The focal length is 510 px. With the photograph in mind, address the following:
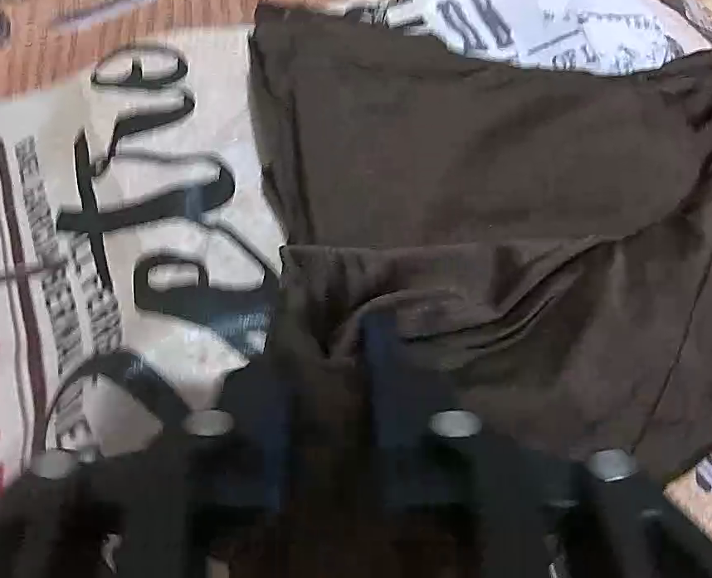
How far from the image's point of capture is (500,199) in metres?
0.157

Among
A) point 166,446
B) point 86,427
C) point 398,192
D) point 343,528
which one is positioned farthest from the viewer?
point 398,192

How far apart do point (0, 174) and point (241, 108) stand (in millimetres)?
137

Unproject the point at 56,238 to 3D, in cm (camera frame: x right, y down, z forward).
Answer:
(-12.8, -1.7, 19.1)

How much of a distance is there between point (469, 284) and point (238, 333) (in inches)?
2.72

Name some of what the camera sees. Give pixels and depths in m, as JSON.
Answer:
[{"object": "printed cloth", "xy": [16, 195], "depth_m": 0.205}, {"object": "dark brown garment", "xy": [538, 195], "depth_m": 0.158}]

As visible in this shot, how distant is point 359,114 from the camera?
0.525 feet

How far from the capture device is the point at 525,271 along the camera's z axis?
14.3 centimetres

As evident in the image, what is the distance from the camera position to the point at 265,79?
0.161m

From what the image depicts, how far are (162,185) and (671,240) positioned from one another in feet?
0.626

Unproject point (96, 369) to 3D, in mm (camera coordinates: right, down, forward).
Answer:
(-80, 28, 144)

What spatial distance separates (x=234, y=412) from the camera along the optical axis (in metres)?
0.087

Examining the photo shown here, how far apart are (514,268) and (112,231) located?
5.87 inches

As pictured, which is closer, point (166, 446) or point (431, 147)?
point (166, 446)

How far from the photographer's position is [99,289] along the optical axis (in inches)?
6.90

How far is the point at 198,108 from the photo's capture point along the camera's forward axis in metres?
0.201

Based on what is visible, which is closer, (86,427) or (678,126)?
(86,427)

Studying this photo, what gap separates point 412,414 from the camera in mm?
88
